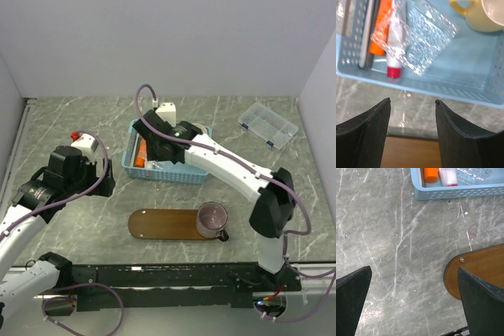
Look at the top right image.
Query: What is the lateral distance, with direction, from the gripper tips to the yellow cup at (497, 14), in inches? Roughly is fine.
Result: Right: 6 inches.
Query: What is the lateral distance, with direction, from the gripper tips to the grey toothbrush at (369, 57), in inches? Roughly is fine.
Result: Left: 4 inches.
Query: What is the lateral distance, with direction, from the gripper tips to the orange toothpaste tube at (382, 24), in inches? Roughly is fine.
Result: Left: 2 inches.
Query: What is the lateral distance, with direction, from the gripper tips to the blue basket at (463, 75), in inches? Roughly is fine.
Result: Right: 4 inches.
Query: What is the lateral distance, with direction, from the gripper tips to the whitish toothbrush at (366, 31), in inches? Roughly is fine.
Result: Left: 4 inches.
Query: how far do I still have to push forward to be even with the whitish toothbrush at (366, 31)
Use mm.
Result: 182 millimeters.
